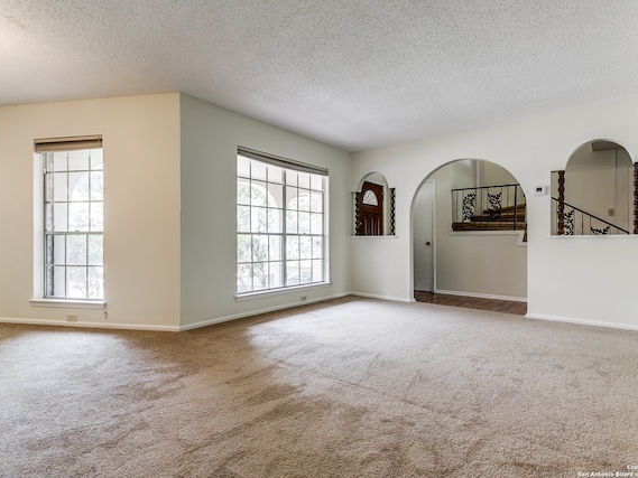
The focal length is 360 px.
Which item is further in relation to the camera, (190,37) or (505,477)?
(190,37)

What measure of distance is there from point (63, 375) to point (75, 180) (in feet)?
8.75

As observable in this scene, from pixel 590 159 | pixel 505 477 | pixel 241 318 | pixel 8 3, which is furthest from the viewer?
pixel 590 159

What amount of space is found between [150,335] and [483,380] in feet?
10.3

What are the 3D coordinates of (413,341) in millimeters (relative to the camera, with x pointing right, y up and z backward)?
(914, -1003, -3559)

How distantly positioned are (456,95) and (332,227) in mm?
2848

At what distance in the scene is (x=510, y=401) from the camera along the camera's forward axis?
2250 mm

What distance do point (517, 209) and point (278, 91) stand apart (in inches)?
242

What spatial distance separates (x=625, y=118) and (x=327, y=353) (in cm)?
414

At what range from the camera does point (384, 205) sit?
7300 millimetres

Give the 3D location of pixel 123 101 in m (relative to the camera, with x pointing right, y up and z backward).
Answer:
(-2.19, 1.55, -4.07)

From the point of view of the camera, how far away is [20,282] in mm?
4300

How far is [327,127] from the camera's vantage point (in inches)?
200

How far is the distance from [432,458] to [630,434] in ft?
3.56

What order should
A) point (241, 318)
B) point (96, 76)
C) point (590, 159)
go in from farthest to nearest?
point (590, 159), point (241, 318), point (96, 76)

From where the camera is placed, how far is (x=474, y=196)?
7976mm

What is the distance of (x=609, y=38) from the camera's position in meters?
2.87

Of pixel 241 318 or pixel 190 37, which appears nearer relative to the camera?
pixel 190 37

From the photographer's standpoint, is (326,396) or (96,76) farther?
(96,76)

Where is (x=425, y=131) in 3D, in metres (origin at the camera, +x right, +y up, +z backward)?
(1.54, 1.55, -5.29)

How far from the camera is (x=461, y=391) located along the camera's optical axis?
2.40 meters

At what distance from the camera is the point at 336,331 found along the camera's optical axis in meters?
3.93

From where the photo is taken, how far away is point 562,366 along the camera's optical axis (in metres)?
2.88
